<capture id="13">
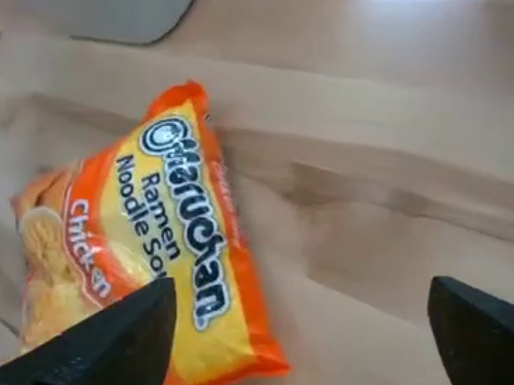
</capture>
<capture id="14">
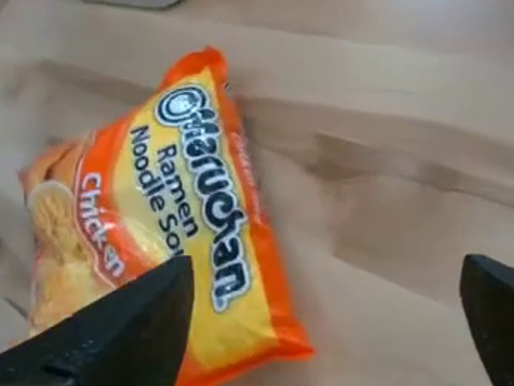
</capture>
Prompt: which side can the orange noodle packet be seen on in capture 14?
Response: Left.

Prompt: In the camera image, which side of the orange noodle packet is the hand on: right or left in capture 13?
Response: Right.

